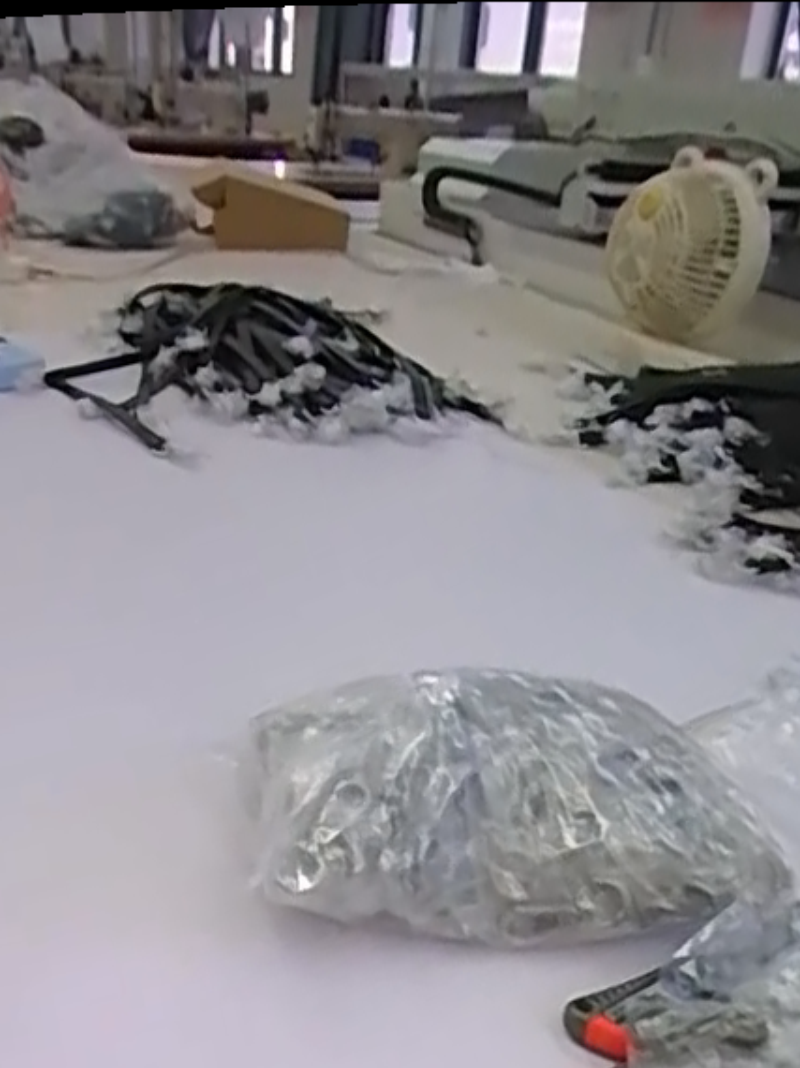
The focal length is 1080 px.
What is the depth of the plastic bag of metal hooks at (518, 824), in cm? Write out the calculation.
Edges: (253, 848), (779, 848)
Actual size ≈ 25.1 cm
Apparent size = 779 - 253 = 526 px
Distance = focal length · actual size / apparent size = 1080 · 25.1 / 526 = 51.5 cm
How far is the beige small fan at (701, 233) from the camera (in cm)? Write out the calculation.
Edges: (690, 145), (690, 344)
Actual size ≈ 25.4 cm
Apparent size = 344 - 145 = 199 px
Distance = focal length · actual size / apparent size = 1080 · 25.4 / 199 = 137.8 cm
